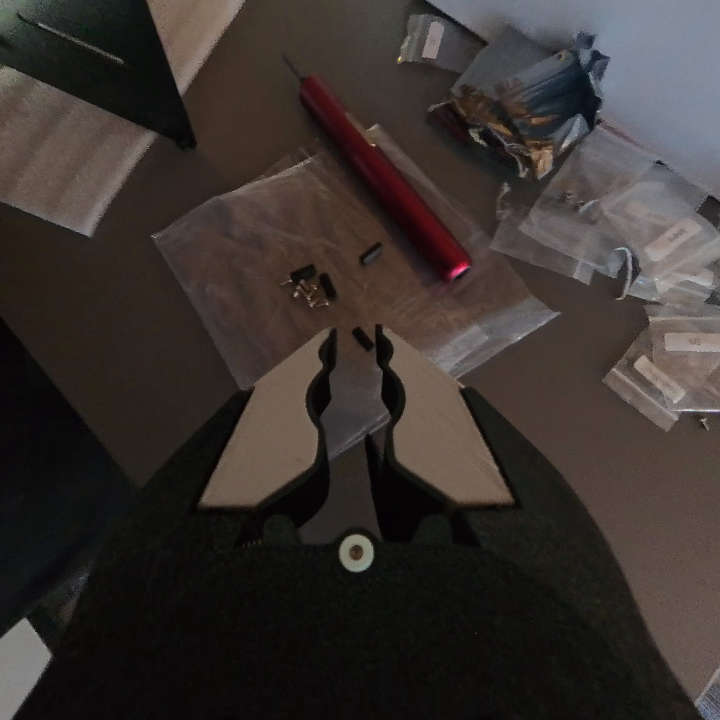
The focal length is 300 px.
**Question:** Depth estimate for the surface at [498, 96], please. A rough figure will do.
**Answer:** Along the camera's viewing axis, the surface at [498, 96] is 18 cm out.

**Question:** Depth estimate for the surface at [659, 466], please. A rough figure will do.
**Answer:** Along the camera's viewing axis, the surface at [659, 466] is 16 cm out.

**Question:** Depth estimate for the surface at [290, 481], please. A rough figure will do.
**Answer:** Along the camera's viewing axis, the surface at [290, 481] is 7 cm out.

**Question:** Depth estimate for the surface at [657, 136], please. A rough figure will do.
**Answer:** Along the camera's viewing axis, the surface at [657, 136] is 19 cm out.

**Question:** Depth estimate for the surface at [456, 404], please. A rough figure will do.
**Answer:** Along the camera's viewing axis, the surface at [456, 404] is 9 cm out.

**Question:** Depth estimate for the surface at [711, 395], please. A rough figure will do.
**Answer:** Along the camera's viewing axis, the surface at [711, 395] is 16 cm out.

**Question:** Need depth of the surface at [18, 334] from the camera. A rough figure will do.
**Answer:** Measured from the camera, the surface at [18, 334] is 19 cm away.

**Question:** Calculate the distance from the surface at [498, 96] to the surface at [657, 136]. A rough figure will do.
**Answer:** The surface at [498, 96] and the surface at [657, 136] sit about 10 cm from each other.

